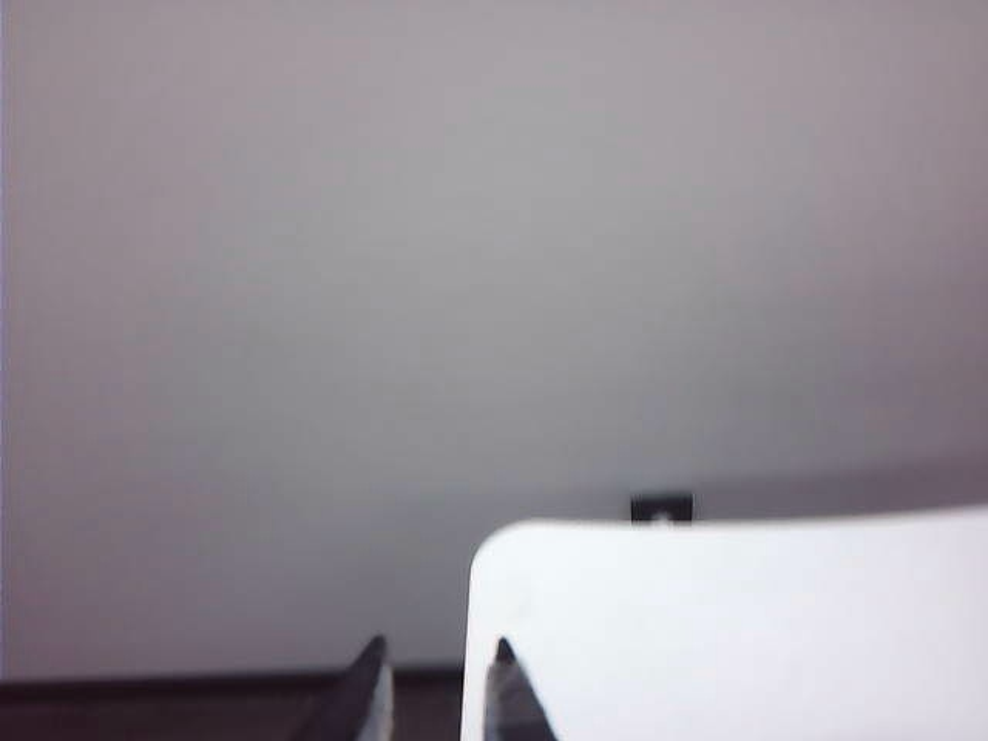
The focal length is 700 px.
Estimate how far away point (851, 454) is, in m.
0.934
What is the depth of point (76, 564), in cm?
107.6
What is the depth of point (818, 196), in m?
0.752
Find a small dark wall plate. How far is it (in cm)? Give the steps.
Pixel: (663, 507)
Opposite edges: (630, 507), (693, 507)
Apparent size = 693 − 630 = 63 px
Physical size ≈ 8.9 cm
Distance = focal length × physical size / apparent size = 700 × 8.9 / 63 = 98.9 cm
